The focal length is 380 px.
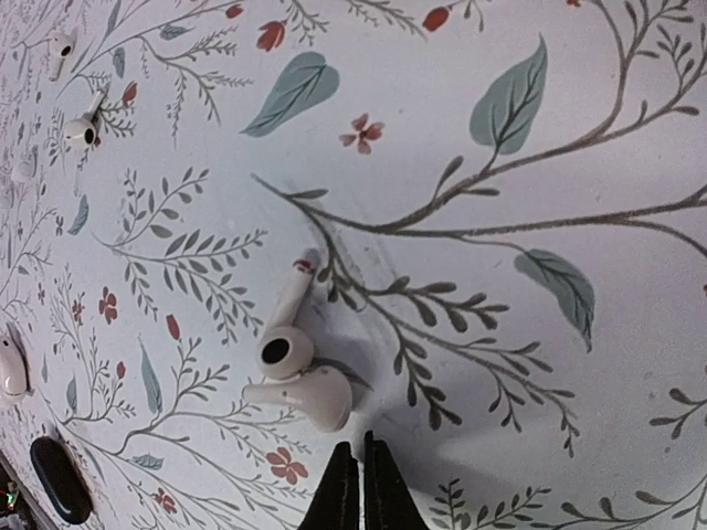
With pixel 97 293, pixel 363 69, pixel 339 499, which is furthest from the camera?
pixel 97 293

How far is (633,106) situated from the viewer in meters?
0.07

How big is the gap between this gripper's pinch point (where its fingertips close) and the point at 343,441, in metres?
0.008

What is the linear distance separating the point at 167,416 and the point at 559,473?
0.454 feet

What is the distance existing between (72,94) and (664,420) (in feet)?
0.95

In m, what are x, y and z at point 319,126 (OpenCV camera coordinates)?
(-0.010, -0.037, 0.097)

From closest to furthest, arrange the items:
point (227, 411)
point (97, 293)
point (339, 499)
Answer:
point (339, 499)
point (227, 411)
point (97, 293)

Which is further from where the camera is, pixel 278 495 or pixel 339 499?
pixel 278 495

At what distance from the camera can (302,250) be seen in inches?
3.98

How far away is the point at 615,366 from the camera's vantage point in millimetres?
71

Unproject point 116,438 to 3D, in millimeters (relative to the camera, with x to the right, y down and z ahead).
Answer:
(-120, 89, 150)

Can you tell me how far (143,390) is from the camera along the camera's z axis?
5.31 inches

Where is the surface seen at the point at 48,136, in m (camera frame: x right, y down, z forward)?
(-0.191, -0.079, 0.172)

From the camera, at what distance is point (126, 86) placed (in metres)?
0.13

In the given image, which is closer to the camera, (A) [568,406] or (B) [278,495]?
(A) [568,406]

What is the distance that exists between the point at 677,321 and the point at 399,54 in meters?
0.10

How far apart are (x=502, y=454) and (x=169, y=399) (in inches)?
4.67

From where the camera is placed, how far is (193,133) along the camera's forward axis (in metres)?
0.12

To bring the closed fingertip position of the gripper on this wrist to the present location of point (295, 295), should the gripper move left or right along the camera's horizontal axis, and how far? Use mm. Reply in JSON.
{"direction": "left", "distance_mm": 17}

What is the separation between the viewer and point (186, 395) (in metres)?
0.12

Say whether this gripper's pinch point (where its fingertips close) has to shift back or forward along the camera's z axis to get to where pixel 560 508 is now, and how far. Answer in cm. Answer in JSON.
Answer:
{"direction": "back", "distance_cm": 1.8}

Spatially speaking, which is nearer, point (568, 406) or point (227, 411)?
point (568, 406)

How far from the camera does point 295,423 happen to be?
0.10 meters

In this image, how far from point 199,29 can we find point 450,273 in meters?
0.12

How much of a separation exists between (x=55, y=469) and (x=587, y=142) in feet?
1.04

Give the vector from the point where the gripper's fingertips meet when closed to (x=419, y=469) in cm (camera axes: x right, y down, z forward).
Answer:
(1.6, 0.4, -0.3)

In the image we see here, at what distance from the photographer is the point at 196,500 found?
0.13m
